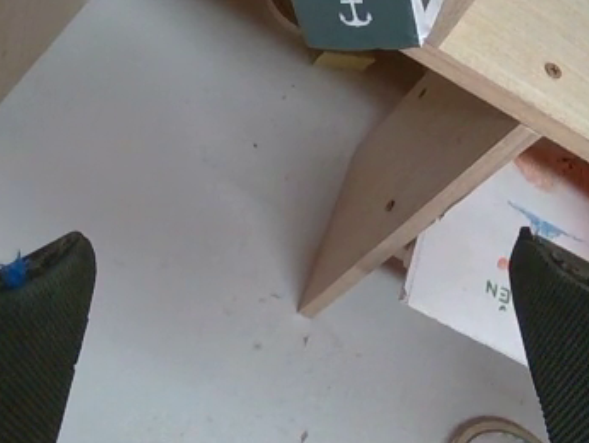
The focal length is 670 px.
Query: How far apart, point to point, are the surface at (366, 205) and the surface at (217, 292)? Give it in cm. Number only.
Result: 11.3
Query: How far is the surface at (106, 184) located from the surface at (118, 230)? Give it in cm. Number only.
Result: 3.4
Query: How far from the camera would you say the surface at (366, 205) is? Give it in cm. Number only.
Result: 43.2
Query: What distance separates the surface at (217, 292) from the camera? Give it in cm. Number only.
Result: 44.4
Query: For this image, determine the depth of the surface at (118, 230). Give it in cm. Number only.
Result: 43.5
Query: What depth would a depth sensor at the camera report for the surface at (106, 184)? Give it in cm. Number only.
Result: 44.5
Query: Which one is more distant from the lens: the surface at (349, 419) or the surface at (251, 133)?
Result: surface at (251, 133)
